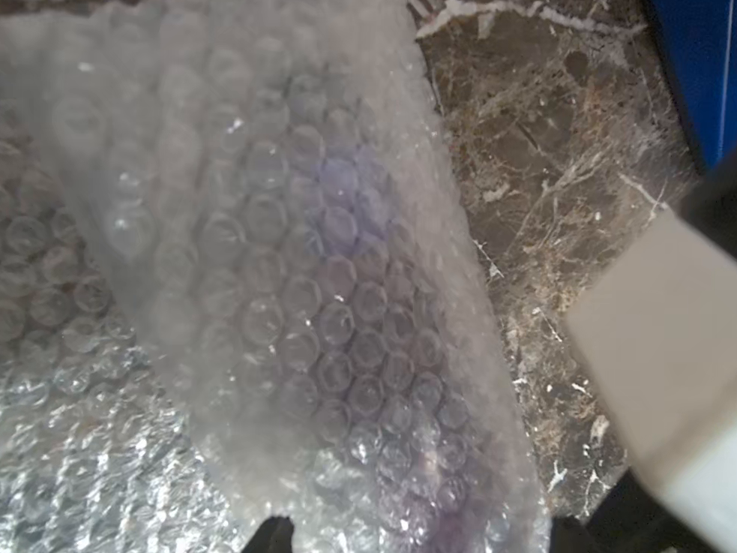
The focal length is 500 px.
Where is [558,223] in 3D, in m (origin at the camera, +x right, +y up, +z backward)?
(0.093, 0.024, -0.236)

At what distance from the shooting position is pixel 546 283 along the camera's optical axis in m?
0.233

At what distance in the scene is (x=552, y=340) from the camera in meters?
0.237

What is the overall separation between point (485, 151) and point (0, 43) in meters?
0.165

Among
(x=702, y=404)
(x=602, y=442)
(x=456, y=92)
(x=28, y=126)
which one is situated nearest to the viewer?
(x=702, y=404)

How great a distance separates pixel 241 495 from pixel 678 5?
29.2cm

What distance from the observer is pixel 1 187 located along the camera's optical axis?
144mm

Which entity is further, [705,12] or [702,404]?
[705,12]

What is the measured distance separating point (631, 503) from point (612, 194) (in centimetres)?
17.5

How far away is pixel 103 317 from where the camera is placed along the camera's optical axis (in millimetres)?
156

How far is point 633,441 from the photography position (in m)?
0.047

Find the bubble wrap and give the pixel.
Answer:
[250, 277]

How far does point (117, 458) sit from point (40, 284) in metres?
0.052

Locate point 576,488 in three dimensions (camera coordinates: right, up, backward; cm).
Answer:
(10.6, -10.0, -24.9)

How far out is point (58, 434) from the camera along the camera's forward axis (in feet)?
0.500

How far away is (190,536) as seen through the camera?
16.9 cm

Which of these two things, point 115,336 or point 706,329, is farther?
point 115,336

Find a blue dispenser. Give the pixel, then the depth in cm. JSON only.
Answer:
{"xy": [717, 6], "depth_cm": 23.0}

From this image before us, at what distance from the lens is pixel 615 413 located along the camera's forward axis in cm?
5.0
